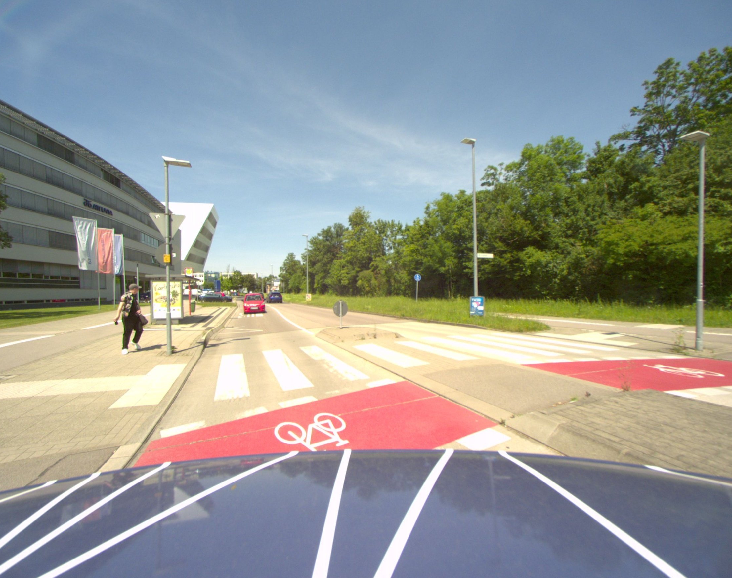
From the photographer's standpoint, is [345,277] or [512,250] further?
[345,277]

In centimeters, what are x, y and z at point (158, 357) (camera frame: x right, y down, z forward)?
(-554, 183, 764)

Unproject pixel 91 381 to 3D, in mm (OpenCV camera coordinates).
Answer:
(-5289, 1782, 5415)

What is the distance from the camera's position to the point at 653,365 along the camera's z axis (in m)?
7.02

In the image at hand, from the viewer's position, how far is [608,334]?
11.1 metres

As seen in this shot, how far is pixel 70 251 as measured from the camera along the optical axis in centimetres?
3120

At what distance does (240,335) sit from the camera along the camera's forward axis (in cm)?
1240

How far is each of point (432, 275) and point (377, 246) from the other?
19.0 metres

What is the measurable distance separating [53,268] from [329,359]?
39258mm

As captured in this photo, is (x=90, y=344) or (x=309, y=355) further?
(x=90, y=344)

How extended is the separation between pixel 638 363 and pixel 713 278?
1298 cm

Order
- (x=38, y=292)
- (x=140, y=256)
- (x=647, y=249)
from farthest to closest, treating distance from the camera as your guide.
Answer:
(x=140, y=256) → (x=38, y=292) → (x=647, y=249)

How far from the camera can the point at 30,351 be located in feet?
25.7

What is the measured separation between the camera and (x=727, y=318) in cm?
1211

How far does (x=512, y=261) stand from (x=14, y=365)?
25.5 metres

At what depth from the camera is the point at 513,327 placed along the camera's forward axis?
12.0m

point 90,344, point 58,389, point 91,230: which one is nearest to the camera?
point 58,389

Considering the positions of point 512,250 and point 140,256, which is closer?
point 512,250

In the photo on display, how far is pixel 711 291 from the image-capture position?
15.4 metres

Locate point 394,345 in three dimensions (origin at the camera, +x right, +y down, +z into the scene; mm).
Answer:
(823, 1693, 9047)

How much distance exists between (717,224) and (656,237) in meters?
2.72

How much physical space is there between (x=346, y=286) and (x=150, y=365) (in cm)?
5183

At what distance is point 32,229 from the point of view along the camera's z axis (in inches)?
1076
